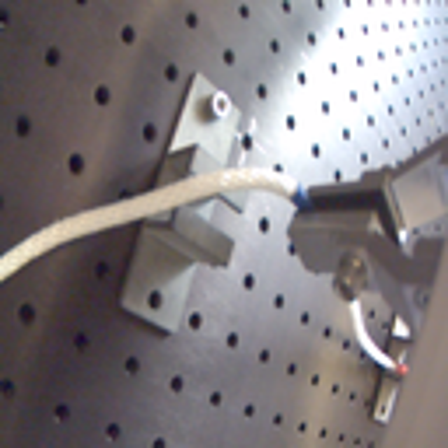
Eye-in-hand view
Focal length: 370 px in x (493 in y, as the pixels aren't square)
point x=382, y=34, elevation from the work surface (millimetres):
0
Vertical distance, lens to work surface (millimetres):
147
